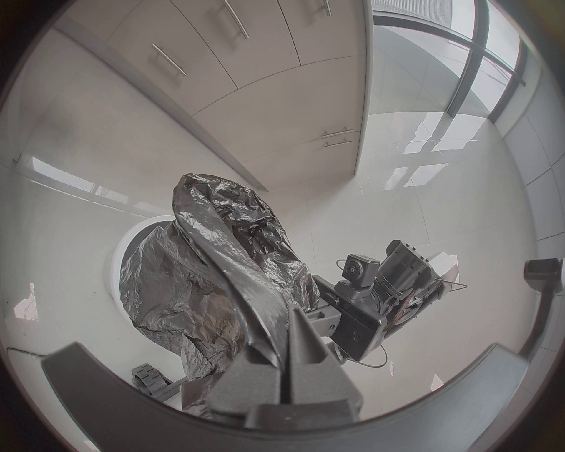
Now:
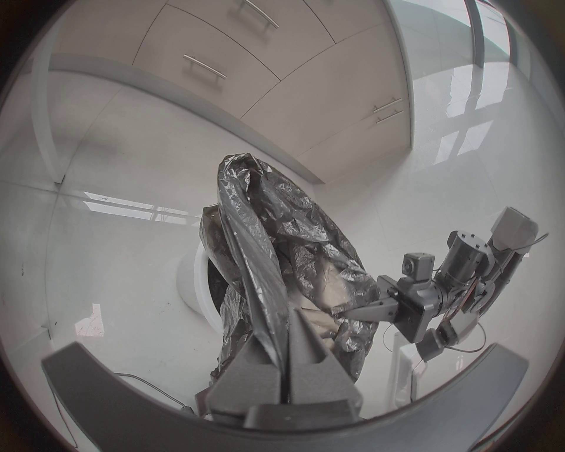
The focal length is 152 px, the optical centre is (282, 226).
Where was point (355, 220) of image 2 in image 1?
[289, 231]
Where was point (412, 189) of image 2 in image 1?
[345, 212]
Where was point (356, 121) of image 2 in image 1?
[304, 141]
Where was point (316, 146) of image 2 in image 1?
[263, 157]
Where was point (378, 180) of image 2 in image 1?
[317, 198]
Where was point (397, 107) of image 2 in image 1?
[347, 137]
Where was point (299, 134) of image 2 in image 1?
[247, 142]
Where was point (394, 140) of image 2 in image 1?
[339, 165]
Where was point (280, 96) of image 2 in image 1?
[235, 103]
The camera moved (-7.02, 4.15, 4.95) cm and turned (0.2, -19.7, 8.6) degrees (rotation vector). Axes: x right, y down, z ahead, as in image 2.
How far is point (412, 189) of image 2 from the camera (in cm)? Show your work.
In image 1: (345, 212)
Lens distortion: too large to triangulate
Estimated depth ≈ 73.2 cm
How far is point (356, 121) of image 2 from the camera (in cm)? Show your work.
In image 1: (304, 141)
Lens distortion: too large to triangulate
Estimated depth ≈ 58.3 cm
